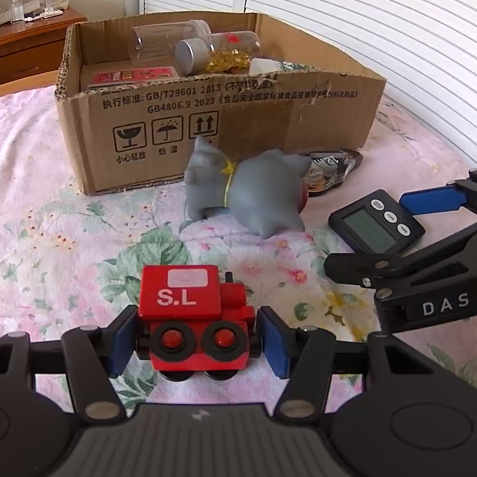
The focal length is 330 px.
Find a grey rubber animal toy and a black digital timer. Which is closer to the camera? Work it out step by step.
Grey rubber animal toy: pixel (264, 191), depth ≈ 17.9 cm
Black digital timer: pixel (375, 226), depth ≈ 20.5 cm
Compare the depths: 17.9 < 20.5
Closer: grey rubber animal toy
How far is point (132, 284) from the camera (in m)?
0.178
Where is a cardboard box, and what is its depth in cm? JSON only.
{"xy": [128, 136], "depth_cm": 19.2}
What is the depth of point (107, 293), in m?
0.174
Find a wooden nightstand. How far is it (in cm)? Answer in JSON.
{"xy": [22, 49], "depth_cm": 81.5}
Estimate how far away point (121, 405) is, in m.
0.063
